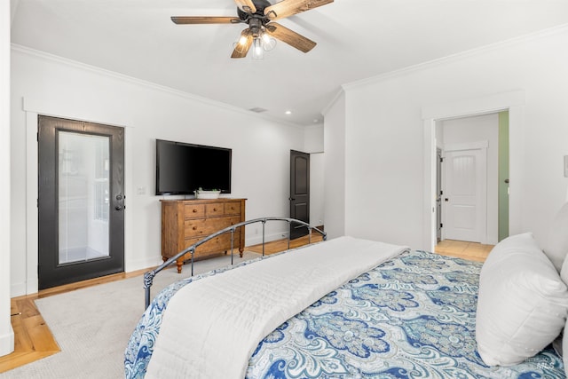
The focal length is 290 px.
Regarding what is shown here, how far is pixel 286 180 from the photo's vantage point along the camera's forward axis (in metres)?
6.34

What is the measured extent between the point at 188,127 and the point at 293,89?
5.72 ft

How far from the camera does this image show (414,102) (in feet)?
11.8

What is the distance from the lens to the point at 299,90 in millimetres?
4320

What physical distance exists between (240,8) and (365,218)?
9.66ft

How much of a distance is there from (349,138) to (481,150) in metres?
3.29

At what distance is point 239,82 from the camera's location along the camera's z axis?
4.02 metres

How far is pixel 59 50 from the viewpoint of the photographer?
310 cm

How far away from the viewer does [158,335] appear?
49.4 inches

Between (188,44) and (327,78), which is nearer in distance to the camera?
(188,44)

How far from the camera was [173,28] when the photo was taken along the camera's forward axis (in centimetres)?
267

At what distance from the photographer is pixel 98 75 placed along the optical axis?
3629 millimetres

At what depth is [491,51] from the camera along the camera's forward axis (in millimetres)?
3057

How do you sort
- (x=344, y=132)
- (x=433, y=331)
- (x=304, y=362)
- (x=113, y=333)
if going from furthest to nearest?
1. (x=344, y=132)
2. (x=113, y=333)
3. (x=433, y=331)
4. (x=304, y=362)

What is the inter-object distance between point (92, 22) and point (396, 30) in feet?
9.01

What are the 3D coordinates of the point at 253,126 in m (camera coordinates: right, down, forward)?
(-0.59, -1.22, 5.61)

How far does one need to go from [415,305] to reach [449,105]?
2.83 m

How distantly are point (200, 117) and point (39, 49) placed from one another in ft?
6.81

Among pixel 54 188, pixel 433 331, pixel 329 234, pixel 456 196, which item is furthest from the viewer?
pixel 456 196

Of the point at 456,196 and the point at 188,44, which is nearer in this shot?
the point at 188,44

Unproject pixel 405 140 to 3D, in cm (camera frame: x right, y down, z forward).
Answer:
(153, -62, 368)

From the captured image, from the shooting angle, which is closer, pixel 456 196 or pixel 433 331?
pixel 433 331

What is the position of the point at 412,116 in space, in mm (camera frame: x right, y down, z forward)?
(1595, -905, 3615)
